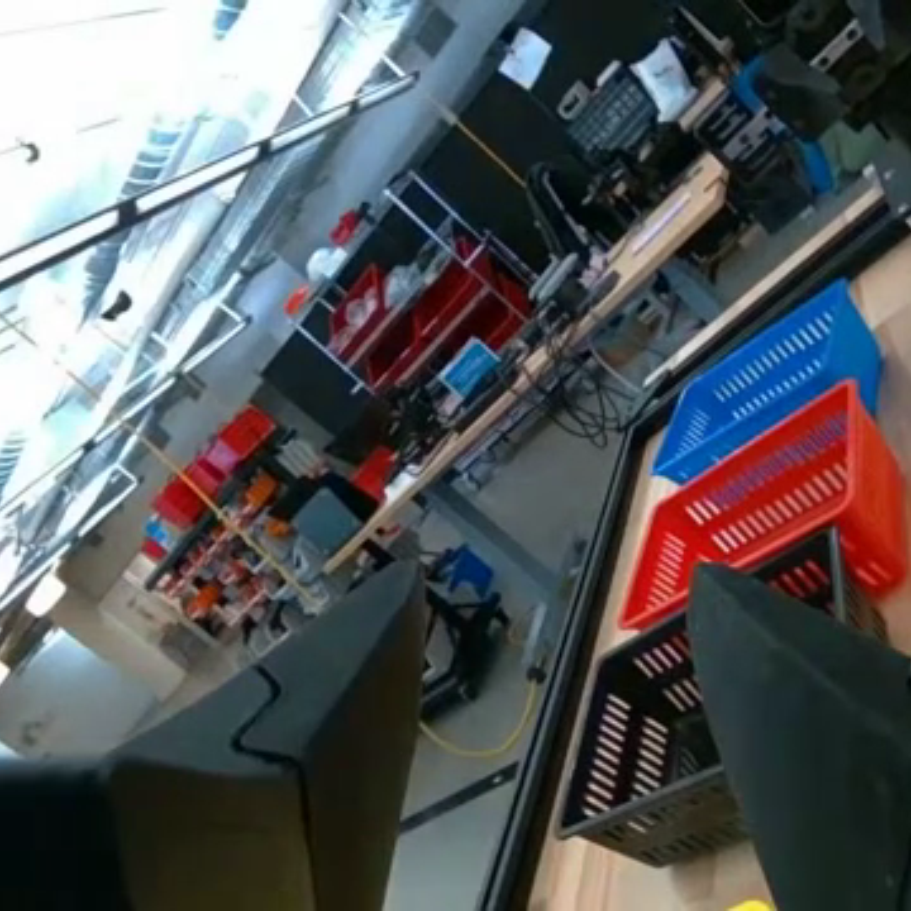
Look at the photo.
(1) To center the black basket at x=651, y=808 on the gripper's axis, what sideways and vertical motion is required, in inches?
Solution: 2 in right and 7 in down
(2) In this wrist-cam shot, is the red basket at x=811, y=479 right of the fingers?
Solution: Yes
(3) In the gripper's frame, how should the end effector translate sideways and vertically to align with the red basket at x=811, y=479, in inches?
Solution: 7 in right and 4 in down
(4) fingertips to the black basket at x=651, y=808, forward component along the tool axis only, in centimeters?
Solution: 17 cm
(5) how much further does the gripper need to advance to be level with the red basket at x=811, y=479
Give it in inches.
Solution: 13 in
